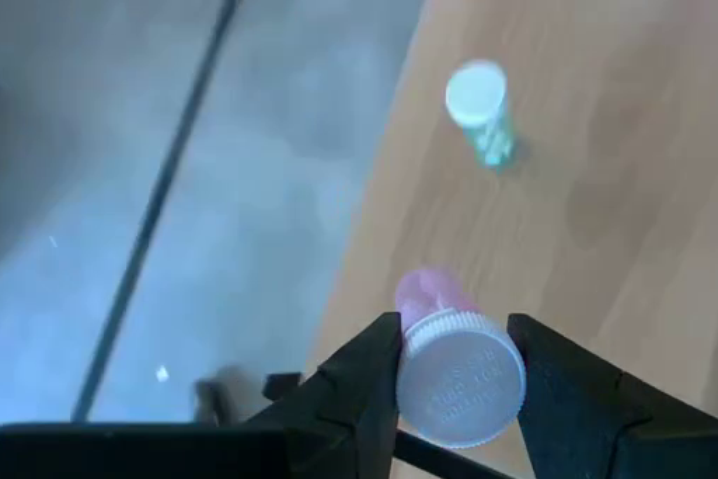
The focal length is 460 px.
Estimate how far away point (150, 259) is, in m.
1.61
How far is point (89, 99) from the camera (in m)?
1.84
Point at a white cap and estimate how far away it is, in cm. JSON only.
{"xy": [463, 378], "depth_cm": 8.9}
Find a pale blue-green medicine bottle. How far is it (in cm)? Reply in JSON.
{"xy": [476, 89], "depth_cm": 19.4}
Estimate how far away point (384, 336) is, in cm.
8.9
